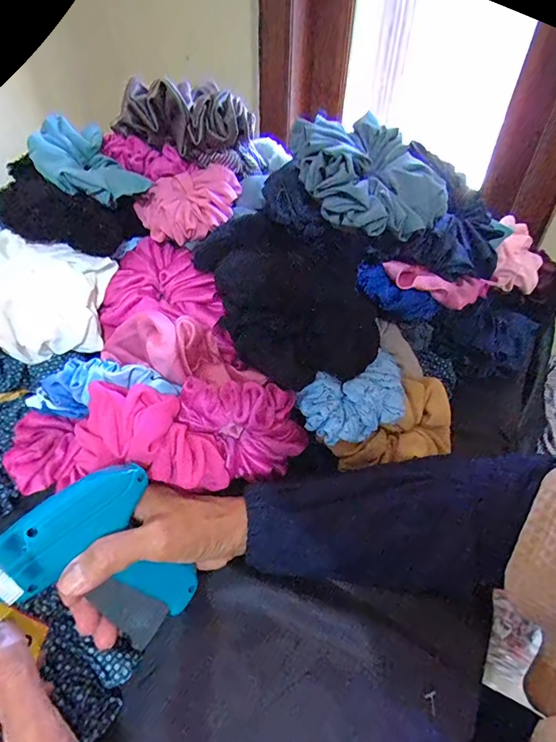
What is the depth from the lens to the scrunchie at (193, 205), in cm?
41.0
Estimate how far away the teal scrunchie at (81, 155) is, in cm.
38.9
